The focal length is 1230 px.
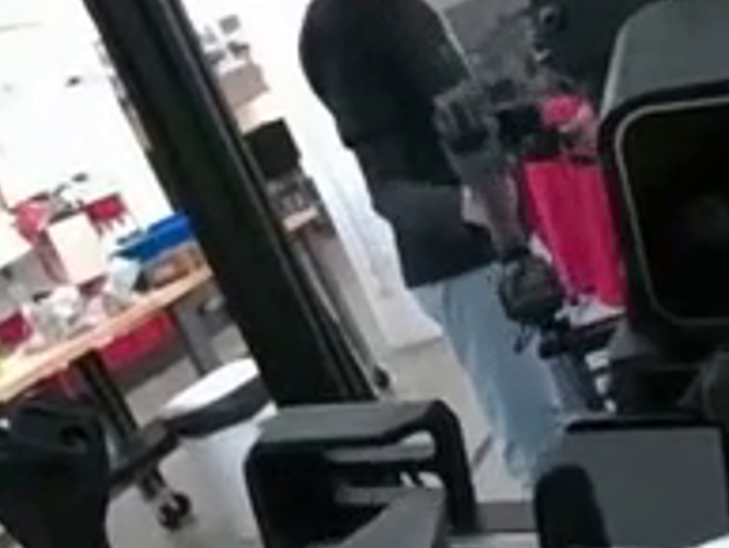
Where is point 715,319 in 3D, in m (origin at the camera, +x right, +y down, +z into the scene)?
(0.059, 0.007, 0.199)

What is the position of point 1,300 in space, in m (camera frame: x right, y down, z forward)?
(-1.375, 0.110, 4.994)

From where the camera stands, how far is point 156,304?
4.925 m

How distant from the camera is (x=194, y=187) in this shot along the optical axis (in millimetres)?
630

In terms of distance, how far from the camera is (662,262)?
0.198m

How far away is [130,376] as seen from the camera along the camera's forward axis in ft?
16.985

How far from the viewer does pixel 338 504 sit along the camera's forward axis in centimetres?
21.5

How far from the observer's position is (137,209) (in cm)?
539.8

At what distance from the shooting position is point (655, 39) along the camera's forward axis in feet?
0.652

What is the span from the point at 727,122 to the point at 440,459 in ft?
0.255

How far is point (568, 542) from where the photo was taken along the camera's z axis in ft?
0.608

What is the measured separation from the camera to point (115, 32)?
62.6 centimetres

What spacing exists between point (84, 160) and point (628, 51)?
5.345 m

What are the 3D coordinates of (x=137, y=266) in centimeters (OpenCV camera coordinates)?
(-90.2, -2.5, 521.8)
